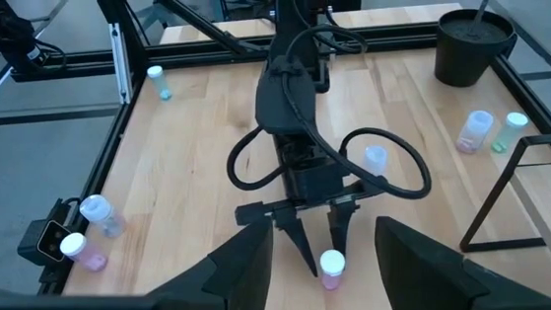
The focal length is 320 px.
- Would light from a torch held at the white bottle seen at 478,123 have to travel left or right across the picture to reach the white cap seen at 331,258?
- Left
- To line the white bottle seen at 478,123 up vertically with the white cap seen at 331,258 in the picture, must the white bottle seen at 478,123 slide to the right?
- No
